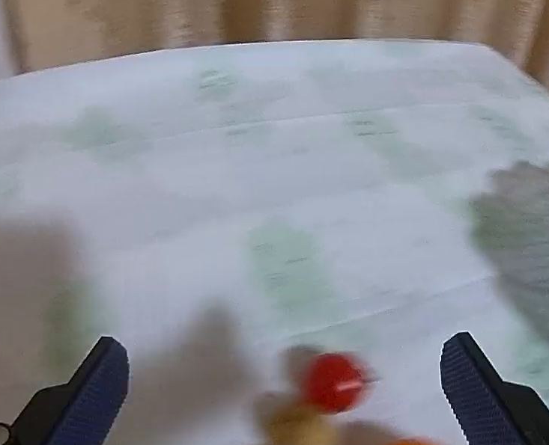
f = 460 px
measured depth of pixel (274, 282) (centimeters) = 25.5
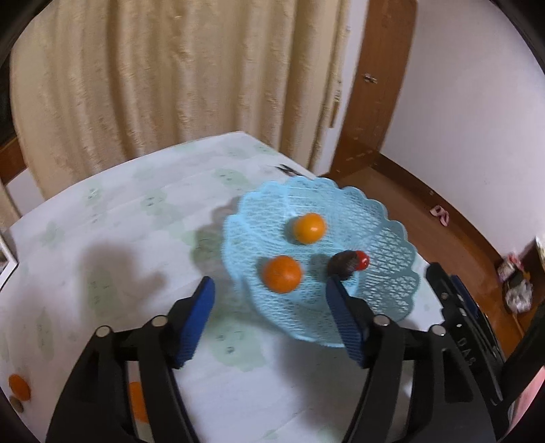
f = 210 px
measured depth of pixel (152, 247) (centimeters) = 23.3
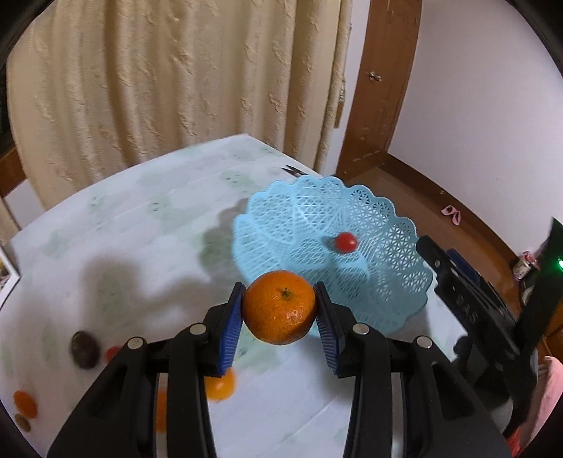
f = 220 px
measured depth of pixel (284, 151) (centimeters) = 89.7
